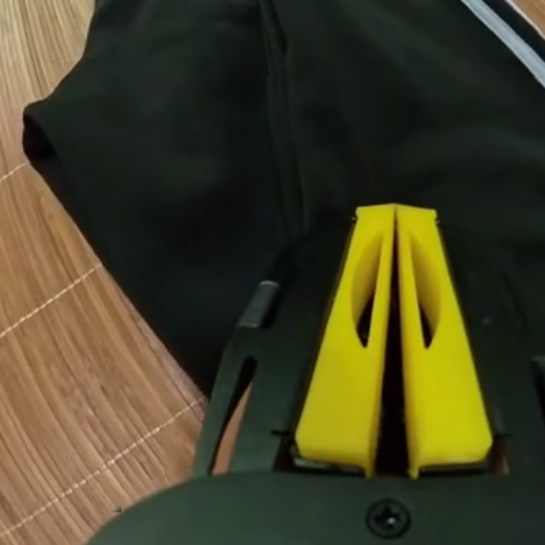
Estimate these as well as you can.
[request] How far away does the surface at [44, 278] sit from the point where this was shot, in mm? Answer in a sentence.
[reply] In camera coordinates, the surface at [44, 278] has a depth of 186 mm.
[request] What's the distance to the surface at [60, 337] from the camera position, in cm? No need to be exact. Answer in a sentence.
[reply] From where the picture was taken, the surface at [60, 337] is about 18 cm away.
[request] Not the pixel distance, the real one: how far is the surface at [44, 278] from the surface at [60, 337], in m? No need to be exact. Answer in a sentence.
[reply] The Euclidean distance from the surface at [44, 278] to the surface at [60, 337] measures 0.03 m.
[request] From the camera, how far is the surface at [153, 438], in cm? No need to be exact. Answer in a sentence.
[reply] The distance between the lens and the surface at [153, 438] is 17 cm.
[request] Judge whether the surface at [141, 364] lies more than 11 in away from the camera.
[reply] No
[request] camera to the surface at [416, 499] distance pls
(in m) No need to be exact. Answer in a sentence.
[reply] From the lens, the surface at [416, 499] is about 0.05 m away.
